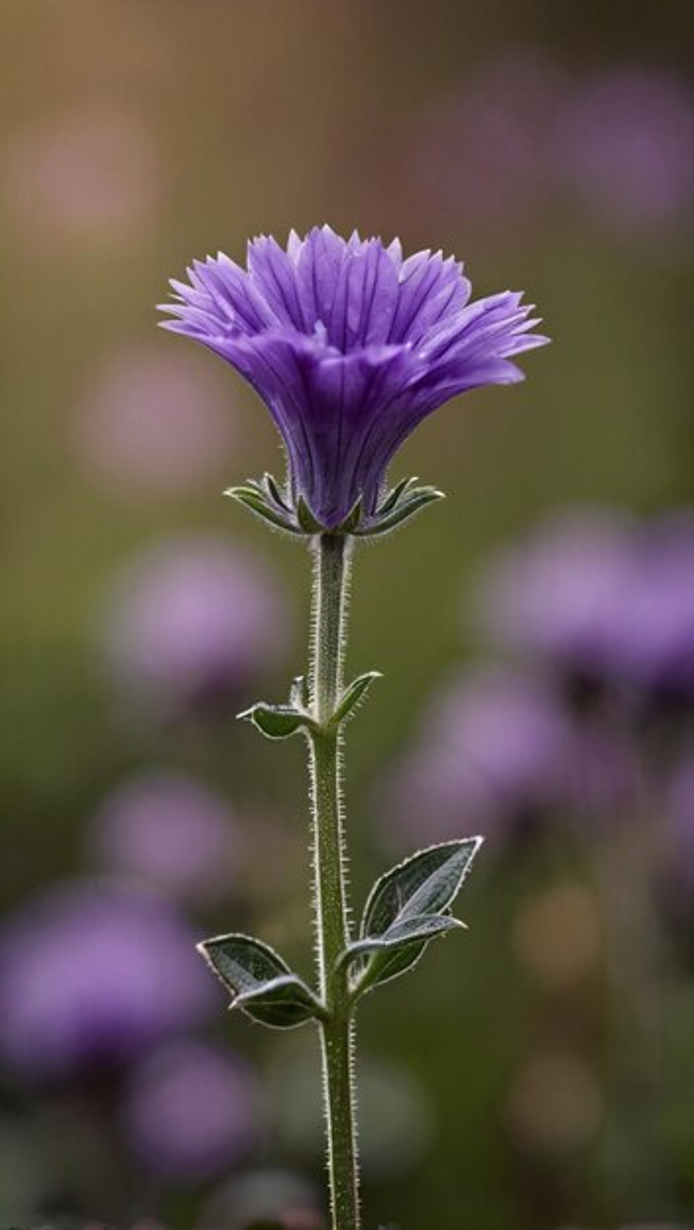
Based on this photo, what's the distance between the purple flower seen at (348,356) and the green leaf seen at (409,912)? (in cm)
5.7 cm.
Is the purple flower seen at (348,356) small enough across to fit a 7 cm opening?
Yes.
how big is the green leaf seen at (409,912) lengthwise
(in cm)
1.9 cm.
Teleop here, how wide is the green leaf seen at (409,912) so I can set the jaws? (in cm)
0.8 cm.
